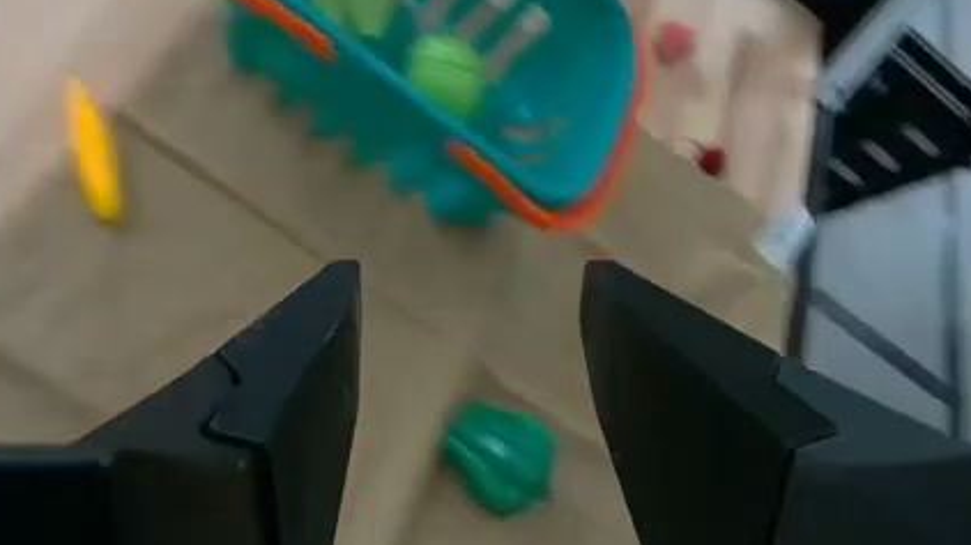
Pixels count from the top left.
depth from camera for the green toy pepper located at 495,440
Answer: 36.3 centimetres
Find the true width of the green toy pepper located at 495,440.
Answer: 5.4 centimetres
Work out how far the basket is from the camera's viewpoint.
Answer: 43.0 centimetres
